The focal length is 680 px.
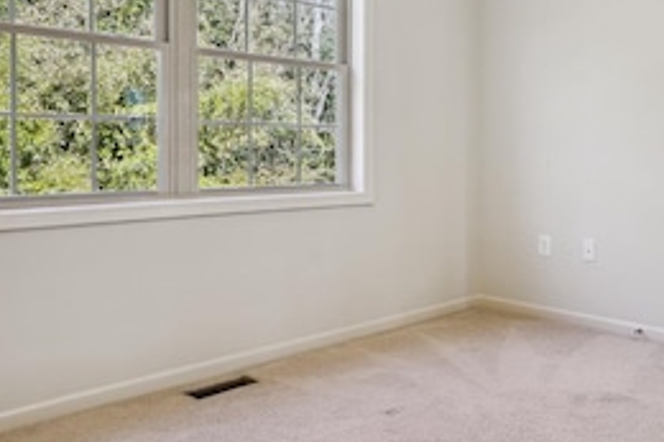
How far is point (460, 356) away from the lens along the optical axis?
139 inches

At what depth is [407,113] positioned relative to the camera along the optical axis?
13.6 feet

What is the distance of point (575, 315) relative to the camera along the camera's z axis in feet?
13.0

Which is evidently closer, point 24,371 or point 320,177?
point 24,371

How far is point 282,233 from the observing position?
370 centimetres

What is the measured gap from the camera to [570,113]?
152 inches

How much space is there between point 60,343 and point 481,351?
1.84 meters

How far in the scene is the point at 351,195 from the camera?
12.9 ft

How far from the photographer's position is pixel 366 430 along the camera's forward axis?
8.97ft

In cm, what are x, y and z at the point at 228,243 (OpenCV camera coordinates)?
(-43, 9, 353)

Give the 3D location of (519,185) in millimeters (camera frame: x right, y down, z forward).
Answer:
(1201, -225, 4246)

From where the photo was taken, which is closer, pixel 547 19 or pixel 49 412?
pixel 49 412

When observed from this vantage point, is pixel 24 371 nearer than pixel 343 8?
Yes

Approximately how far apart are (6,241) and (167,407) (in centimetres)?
88

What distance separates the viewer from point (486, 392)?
9.85 ft

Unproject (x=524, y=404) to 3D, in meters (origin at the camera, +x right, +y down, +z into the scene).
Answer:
(0.81, 0.76, 2.82)

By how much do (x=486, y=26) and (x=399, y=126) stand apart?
967 millimetres

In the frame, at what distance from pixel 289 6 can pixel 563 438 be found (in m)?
2.56

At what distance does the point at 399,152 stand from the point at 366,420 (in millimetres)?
1782

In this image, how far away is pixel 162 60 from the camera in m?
3.35

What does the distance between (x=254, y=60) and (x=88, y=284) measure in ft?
4.17
